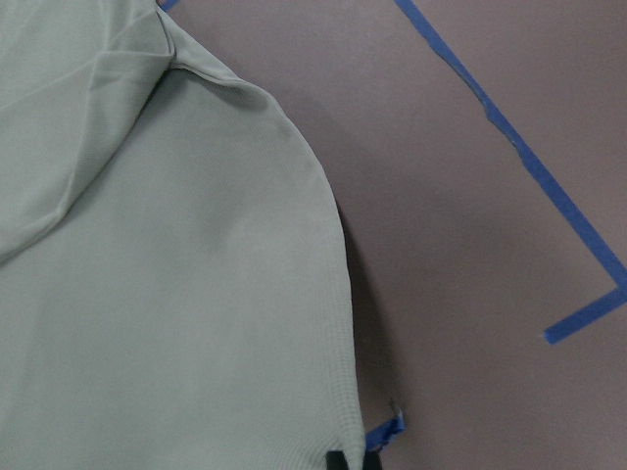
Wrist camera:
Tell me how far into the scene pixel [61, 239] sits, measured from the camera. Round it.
0.40 m
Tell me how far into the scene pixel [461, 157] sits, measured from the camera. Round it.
0.32 m
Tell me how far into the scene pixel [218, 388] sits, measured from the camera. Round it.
0.34 m
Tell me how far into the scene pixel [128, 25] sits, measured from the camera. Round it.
0.41 m
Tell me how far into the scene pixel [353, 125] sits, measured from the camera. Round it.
0.34 m
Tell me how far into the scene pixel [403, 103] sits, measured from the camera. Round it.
0.34 m
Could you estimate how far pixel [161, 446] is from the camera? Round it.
0.35 m
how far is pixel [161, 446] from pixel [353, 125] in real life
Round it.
0.29 m
